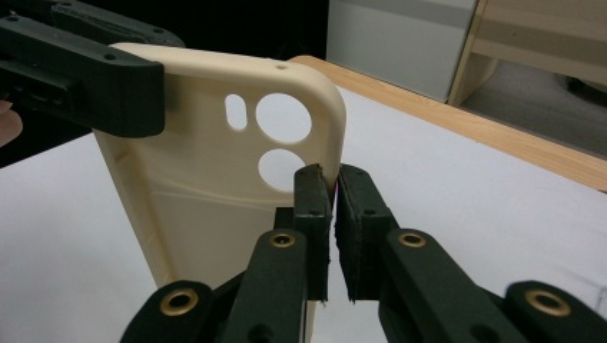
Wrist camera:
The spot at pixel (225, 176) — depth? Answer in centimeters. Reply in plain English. The camera is separated from the spot at pixel (225, 176) by 11 cm.
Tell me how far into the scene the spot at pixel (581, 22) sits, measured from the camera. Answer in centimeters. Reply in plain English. Seen from the camera, the spot at pixel (581, 22) lies at a depth of 103 cm.
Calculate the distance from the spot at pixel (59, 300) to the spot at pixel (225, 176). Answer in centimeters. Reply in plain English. The spot at pixel (59, 300) and the spot at pixel (225, 176) sit about 25 cm from each other.
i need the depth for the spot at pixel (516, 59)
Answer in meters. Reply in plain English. The spot at pixel (516, 59) appears at a camera distance of 1.22 m.
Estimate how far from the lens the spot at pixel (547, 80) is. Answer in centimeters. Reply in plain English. The distance from the camera to the spot at pixel (547, 80) is 177 cm.
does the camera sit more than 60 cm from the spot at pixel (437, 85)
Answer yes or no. yes
